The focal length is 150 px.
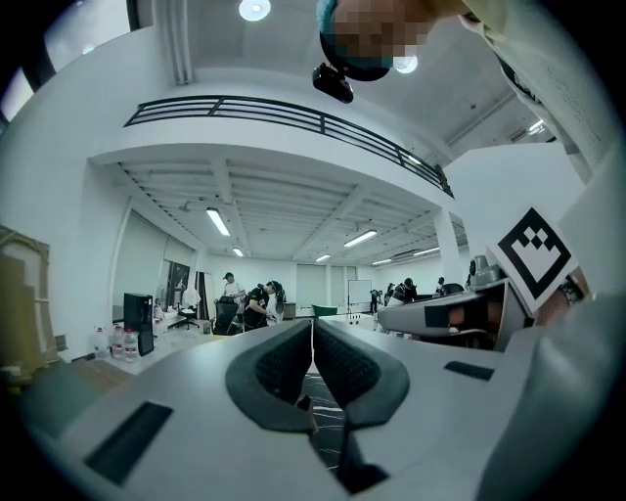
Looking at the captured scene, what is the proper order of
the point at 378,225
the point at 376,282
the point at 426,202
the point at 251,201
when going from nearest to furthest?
the point at 426,202 → the point at 251,201 → the point at 378,225 → the point at 376,282

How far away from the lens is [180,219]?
299.9 cm

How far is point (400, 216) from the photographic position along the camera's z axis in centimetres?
262.8

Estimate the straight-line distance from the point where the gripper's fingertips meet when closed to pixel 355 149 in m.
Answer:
2.076

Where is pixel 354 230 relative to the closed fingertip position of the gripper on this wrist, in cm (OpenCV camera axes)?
(96.3, -52.0, 327.1)

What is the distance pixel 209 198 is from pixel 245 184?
3.046 ft

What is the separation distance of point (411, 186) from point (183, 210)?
14.683ft

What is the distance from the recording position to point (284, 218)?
10.015 ft

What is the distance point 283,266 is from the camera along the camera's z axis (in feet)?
17.630

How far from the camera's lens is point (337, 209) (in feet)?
8.521

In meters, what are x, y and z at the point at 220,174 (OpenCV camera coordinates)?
(-1.168, -0.957, 1.574)

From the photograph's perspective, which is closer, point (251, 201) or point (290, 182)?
point (290, 182)

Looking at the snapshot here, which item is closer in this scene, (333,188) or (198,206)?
(333,188)

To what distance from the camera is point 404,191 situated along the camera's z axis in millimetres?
1774

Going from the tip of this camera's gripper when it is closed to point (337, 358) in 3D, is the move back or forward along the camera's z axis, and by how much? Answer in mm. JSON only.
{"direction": "back", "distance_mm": 34}

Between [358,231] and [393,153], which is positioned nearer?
[393,153]

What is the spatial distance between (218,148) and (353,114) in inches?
103.58

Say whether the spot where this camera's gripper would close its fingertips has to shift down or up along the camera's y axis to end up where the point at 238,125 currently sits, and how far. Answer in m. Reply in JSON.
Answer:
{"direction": "up", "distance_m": 1.379}

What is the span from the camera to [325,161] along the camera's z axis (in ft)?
4.632

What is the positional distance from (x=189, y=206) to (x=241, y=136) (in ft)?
7.785

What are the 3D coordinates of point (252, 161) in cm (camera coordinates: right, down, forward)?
(-64.2, -94.3, 137.8)

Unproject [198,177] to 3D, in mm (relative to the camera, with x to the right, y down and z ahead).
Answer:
(-1770, -1122, 1806)

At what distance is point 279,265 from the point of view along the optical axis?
17.543 feet

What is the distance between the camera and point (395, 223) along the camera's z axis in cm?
291.7

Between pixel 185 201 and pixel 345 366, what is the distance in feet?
11.821

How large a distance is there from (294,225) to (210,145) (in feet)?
7.797

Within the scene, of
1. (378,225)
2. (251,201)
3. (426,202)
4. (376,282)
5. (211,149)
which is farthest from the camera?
(376,282)
